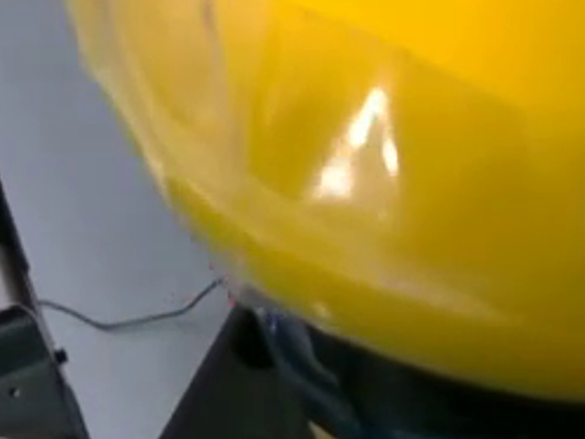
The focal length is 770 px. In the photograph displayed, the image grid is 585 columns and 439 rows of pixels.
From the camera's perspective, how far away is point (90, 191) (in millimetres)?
1522

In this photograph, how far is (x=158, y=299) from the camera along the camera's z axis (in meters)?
1.39

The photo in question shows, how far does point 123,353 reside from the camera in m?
1.36

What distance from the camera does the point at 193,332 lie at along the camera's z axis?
1.35 meters

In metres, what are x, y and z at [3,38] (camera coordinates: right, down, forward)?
(-0.587, -0.380, 1.746)

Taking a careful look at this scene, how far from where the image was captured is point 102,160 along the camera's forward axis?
1.55 m

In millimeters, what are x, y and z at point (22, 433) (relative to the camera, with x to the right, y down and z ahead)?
(-155, 126, 512)

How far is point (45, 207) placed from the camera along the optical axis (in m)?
1.52

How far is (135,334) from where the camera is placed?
1.38 metres

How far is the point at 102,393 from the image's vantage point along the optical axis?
4.392ft

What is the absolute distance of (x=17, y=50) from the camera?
5.659 feet

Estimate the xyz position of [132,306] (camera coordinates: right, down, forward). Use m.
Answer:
(-0.258, 0.144, 1.395)
